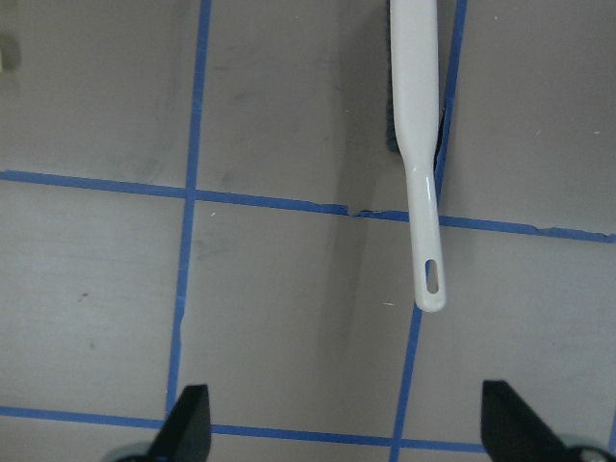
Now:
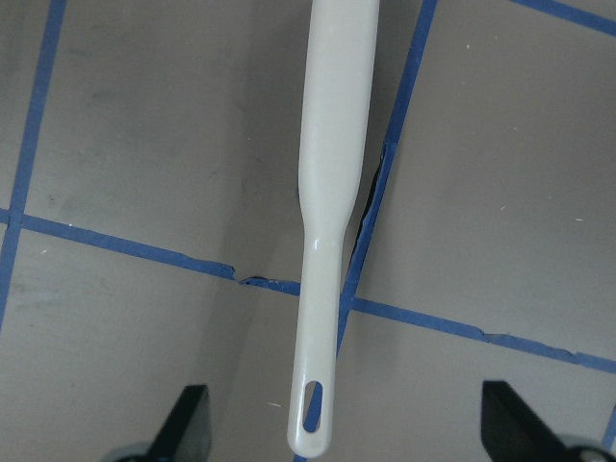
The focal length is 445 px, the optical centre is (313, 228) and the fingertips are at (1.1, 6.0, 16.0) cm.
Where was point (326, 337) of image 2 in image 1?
[433, 231]
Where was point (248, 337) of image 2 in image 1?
[364, 255]
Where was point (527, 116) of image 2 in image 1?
[546, 61]
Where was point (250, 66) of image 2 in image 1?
[341, 59]
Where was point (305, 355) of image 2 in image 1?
[420, 244]
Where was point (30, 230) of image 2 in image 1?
[201, 200]
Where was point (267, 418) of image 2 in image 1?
[383, 315]
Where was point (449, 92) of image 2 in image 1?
[487, 53]
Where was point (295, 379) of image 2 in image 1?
[416, 261]
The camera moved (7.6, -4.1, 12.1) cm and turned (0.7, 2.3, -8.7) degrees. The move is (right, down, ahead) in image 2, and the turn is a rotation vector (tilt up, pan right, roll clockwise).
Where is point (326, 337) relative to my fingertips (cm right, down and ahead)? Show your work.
In image 1: (433, 231)
Lens distortion: small
Without the rotation = (433, 231) rotated by (-0.7, -2.3, 8.7) degrees = (412, 253)
Shift in x = 412 - 326 = 86 px
Pixels from centre = 412 - 313 = 99 px
Depth = (focal length × move right - pixels from centre × move ahead) / shift = (445 × 7.6 - 99 × 12.1) / 86 = (3382 - 1197.9) / 86 = 2184.1 / 86 = 25.4 cm
Right of the camera = (x - centre x) × depth / focal length = (326 - 313) × 25.4 / 445 = 0.7 cm
Down from the camera = (y - centre y) × depth / focal length = (337 - 228) × 25.4 / 445 = 6.2 cm
From the fingertips = (right, down, depth) - fingertips = (0.7, 6.2, 25.4) - (1.1, 6.0, 16.0) = (-0.4, 0.2, 9.4) cm
Between the fingers? no
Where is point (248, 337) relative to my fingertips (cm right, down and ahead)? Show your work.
In image 1: (364, 255)
Lens distortion: small
Without the rotation = (364, 255) rotated by (-0.7, -2.3, 8.7) degrees = (341, 266)
Shift in x = 341 - 248 = 93 px
Pixels from centre = 341 - 313 = 28 px
Depth = (focal length × move right - pixels from centre × move ahead) / shift = (445 × 7.6 - 28 × 12.1) / 93 = (3382 - 338.8) / 93 = 3043.2 / 93 = 32.7 cm
Right of the camera = (x - centre x) × depth / focal length = (248 - 313) × 32.7 / 445 = -4.8 cm
Down from the camera = (y - centre y) × depth / focal length = (337 - 228) × 32.7 / 445 = 8.0 cm
From the fingertips = (right, down, depth) - fingertips = (-4.8, 8.0, 32.7) - (1.1, 6.0, 16.0) = (-5.9, 2.0, 16.7) cm
Between the fingers? no
